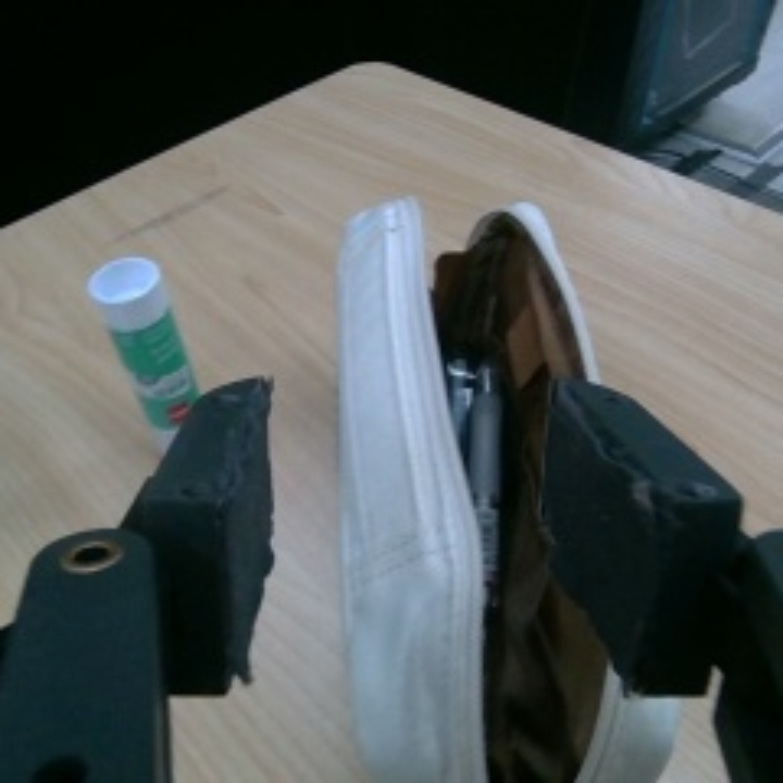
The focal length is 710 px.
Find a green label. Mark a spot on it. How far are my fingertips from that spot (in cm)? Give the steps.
Where the fingertips would meet: pixel (406, 432), depth ~ 11.2 cm
Green label: pixel (151, 353), depth ~ 26.5 cm
Ahead = object depth - fingertip depth = 26.5 - 11.2 = 15.3 cm
Right of the fingertips ~ -8.3 cm
Down from the fingertips ~ -2.0 cm
Total distance = sqrt(ahead**2 + right**2 + down**2) = sqrt(15.3**2 + (-8.3)**2 + (-2.0)**2) = 17.5 cm
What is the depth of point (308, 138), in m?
0.50
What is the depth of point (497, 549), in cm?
23.5
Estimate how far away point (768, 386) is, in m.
0.32
